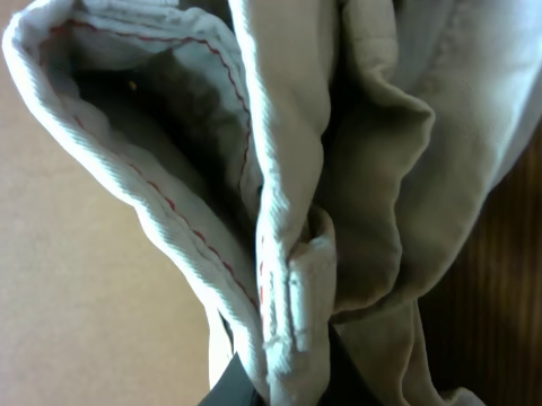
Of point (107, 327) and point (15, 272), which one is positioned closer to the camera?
point (15, 272)

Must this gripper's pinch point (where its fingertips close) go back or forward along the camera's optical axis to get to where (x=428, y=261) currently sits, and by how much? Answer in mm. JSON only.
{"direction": "forward", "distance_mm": 31}

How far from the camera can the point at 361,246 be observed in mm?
116

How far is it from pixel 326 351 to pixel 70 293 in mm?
279

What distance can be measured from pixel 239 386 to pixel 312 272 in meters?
0.02

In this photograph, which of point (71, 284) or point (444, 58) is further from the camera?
point (71, 284)

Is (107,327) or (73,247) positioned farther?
(107,327)

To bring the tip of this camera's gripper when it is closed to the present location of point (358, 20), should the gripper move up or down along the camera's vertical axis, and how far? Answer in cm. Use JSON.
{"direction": "up", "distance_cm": 8.5}

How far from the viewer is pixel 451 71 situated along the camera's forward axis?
0.394 ft

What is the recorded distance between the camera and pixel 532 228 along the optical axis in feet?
0.37

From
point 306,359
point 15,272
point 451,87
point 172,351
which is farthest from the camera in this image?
point 172,351

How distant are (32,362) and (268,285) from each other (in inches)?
11.66

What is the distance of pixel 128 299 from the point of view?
1.021 feet

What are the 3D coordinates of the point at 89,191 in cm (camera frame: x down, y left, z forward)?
(-0.9, 13.7, 28.4)

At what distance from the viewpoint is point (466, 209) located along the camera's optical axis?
0.12 meters

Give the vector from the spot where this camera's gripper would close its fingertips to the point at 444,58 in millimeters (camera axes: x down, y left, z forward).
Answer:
(-84, -54, 26)

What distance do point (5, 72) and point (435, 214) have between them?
28.1 centimetres

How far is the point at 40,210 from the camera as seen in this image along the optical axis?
271mm

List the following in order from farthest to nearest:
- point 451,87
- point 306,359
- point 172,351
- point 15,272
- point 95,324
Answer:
1. point 172,351
2. point 95,324
3. point 15,272
4. point 451,87
5. point 306,359

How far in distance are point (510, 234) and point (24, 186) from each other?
0.29 metres

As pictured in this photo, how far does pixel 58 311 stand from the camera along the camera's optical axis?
0.941 ft

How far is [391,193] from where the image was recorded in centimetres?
11.1

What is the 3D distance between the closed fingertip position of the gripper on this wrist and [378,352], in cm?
4.7

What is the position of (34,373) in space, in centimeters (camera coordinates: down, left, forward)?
(12.9, 17.8, 28.5)

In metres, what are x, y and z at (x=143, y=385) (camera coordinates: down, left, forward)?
(0.162, 0.112, 0.330)

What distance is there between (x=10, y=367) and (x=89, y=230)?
111 millimetres

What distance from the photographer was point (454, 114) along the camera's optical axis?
0.395ft
